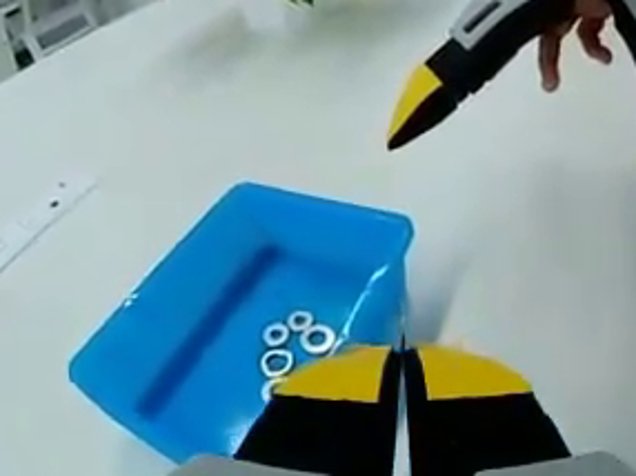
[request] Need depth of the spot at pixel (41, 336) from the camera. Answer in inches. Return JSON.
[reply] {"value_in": 11.6}
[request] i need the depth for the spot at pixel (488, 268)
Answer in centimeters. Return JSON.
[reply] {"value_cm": 28.1}
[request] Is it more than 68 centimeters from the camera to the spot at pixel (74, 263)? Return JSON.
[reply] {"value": false}
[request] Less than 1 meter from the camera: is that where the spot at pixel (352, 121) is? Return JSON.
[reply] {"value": true}
